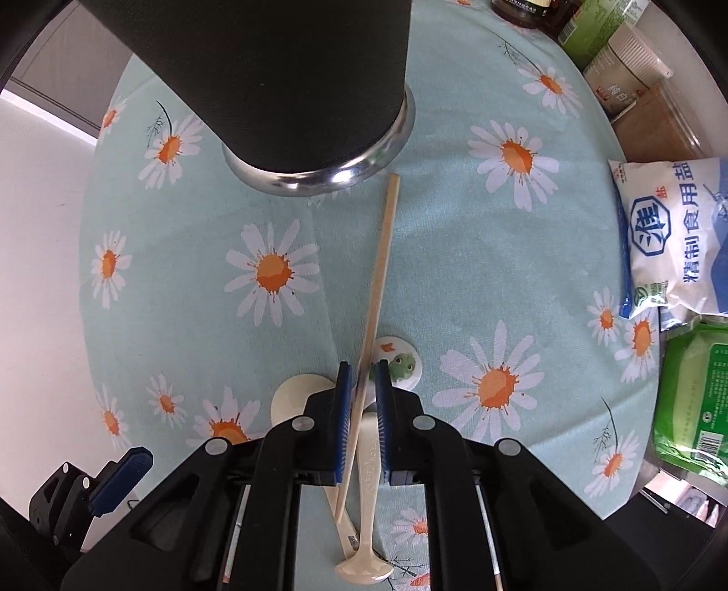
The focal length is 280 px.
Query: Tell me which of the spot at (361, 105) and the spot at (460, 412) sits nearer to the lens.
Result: the spot at (361, 105)
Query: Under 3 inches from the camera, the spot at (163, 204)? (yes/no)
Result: no
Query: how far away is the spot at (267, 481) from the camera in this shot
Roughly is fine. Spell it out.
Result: two inches
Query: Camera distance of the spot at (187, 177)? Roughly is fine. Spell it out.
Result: six inches
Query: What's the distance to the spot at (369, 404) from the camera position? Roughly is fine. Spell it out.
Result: five inches
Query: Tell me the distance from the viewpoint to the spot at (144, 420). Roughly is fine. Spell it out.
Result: six inches
